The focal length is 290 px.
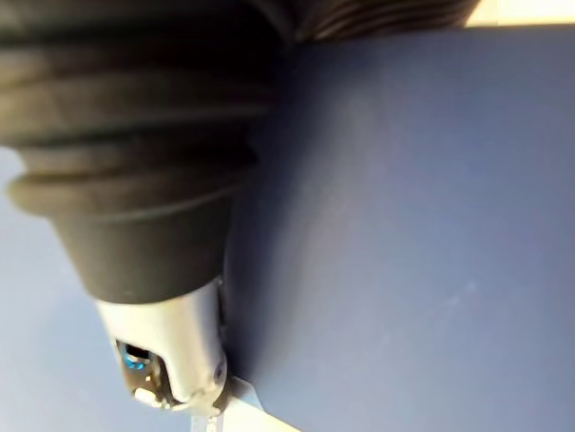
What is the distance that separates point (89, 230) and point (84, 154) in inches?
0.85

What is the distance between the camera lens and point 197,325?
10.2cm

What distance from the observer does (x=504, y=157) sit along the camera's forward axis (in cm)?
7.5

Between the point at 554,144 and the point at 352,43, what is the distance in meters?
0.055

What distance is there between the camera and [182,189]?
73mm

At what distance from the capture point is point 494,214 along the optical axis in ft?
0.253

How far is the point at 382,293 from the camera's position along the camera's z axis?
0.095 metres

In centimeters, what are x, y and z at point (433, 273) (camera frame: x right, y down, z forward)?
(4.3, 1.7, 8.6)

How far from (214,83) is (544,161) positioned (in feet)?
0.268

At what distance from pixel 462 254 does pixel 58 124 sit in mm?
104

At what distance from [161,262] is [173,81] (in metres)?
0.051

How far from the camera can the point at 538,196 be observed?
73mm

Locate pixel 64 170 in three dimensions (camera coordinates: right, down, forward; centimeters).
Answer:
(-5.3, -1.1, 6.8)

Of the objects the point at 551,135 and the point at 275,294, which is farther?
the point at 275,294

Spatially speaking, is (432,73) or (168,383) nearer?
(432,73)

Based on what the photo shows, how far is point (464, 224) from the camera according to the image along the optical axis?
80mm

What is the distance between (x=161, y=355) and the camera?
10.3 centimetres

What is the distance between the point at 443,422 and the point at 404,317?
0.040 m

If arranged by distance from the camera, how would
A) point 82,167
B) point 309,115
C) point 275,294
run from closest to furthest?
1. point 82,167
2. point 309,115
3. point 275,294

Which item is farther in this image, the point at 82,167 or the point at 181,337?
the point at 181,337

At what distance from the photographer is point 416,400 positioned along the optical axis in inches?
3.86

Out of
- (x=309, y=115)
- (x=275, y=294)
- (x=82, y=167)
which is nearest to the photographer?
(x=82, y=167)

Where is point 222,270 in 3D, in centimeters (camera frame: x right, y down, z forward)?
(-2.4, 2.0, 10.4)
